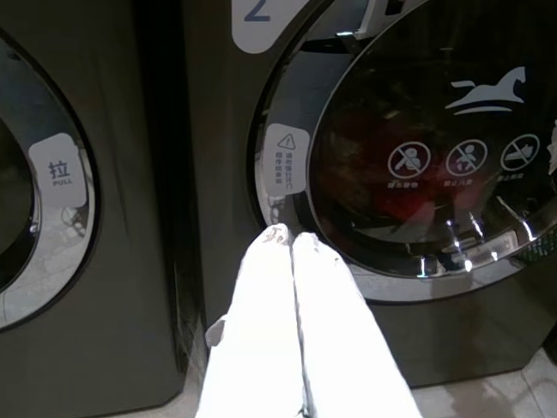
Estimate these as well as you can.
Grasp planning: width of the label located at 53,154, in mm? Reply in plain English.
Side to side, the width of the label located at 53,154 is about 55 mm.

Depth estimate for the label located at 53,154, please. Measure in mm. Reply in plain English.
Measured from the camera, the label located at 53,154 is 648 mm away.

